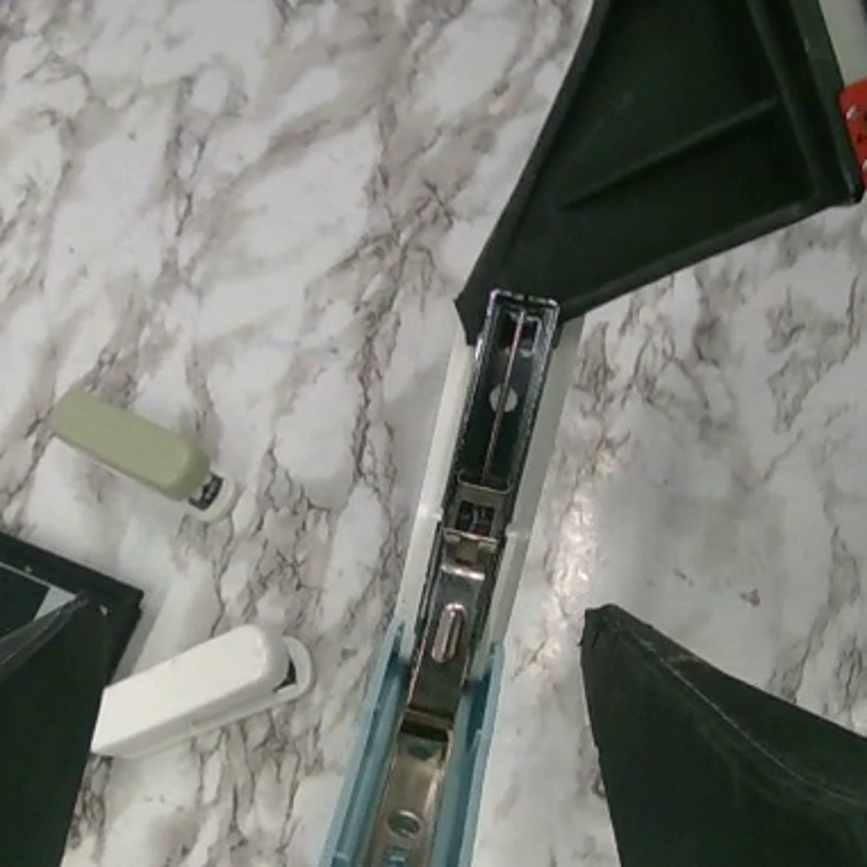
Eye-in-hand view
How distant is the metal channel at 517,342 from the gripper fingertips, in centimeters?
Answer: 8.9 centimeters.
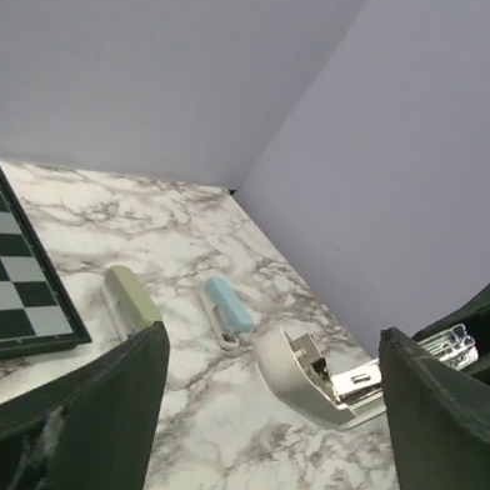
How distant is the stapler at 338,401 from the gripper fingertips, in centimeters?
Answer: 11.5 centimeters.
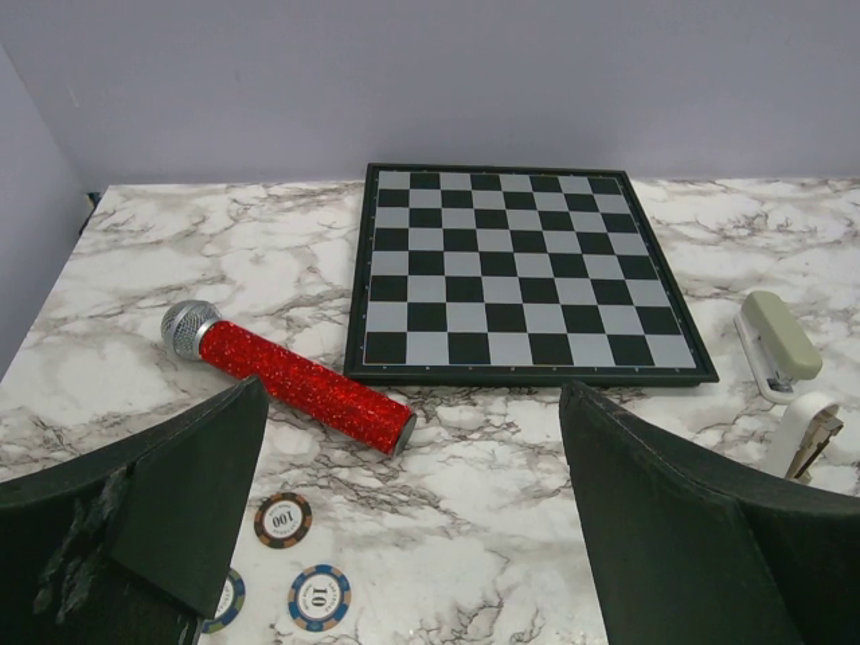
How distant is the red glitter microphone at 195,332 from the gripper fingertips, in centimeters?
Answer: 33.5 centimeters.
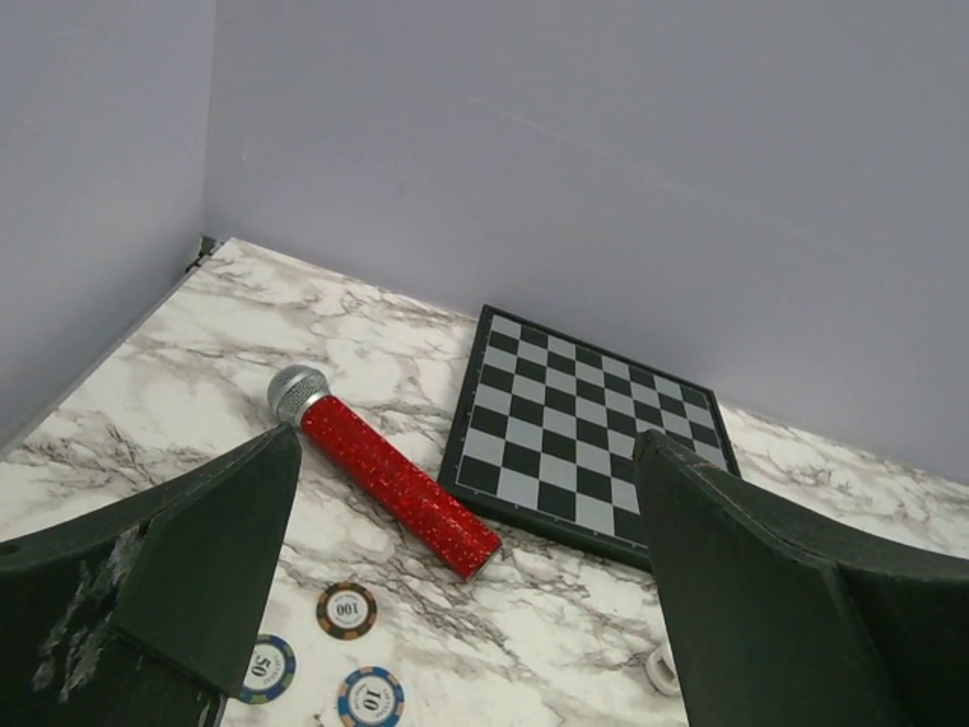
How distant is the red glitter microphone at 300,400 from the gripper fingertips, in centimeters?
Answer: 35.4 centimeters.
